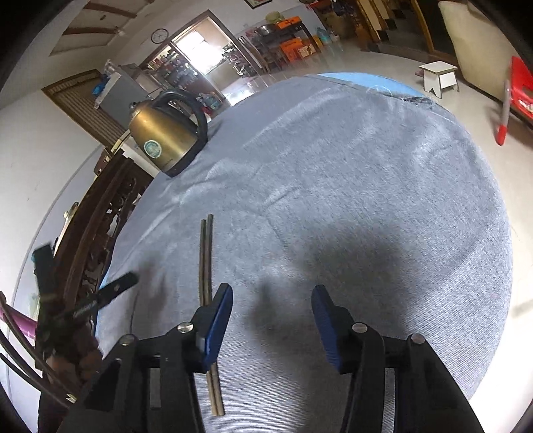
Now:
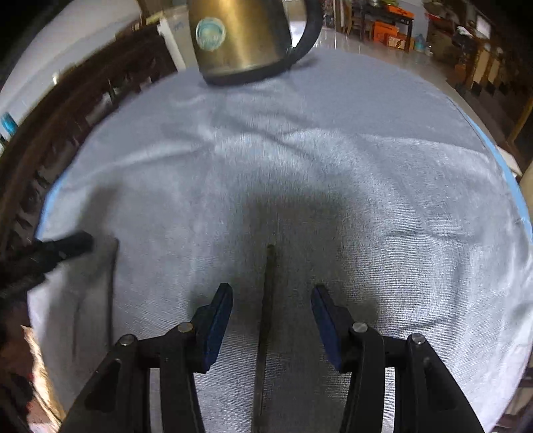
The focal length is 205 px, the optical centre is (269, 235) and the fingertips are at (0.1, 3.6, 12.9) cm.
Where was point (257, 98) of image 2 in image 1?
[193, 168]
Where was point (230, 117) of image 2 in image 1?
[184, 185]
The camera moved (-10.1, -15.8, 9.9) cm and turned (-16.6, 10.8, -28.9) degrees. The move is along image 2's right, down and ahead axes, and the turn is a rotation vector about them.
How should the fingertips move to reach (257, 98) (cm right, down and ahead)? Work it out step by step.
Match in image 1: (193, 168)
Lens distortion: too large to triangulate
Estimated depth ~ 21.8 cm
Right of the camera ~ -1.6 cm
Down from the camera ~ -17.4 cm
From the fingertips = (right, down, depth) - fingertips = (-1.6, -17.4, 21.8) - (0.1, 3.6, 12.9) = (-1.7, -21.0, 8.9) cm
Between the fingers? no
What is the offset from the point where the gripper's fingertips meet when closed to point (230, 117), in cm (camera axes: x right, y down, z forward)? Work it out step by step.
Match in image 1: (184, 185)
Lens distortion: noticeable, but triangulation still works here
Without the rotation = (184, 185) rotated by (16.6, -10.8, 28.9) degrees = (180, 50)
Shift in y = 50 - 117 = -67 px
Pixels from centre = 50 - 235 = -185 px
Depth = (focal length * move down - pixels from centre * move ahead) / shift = (205 * (-15.8) - (-185) * 9.9) / (-67) = (-3239 - (-1831.5)) / (-67) = -1407.5 / (-67) = 21.0 cm
Right of the camera ~ -4.6 cm
Down from the camera ~ -13.8 cm
From the fingertips = (right, down, depth) - fingertips = (-4.6, -13.8, 21.0) - (0.1, 3.6, 12.9) = (-4.7, -17.4, 8.1) cm
Between the fingers? no
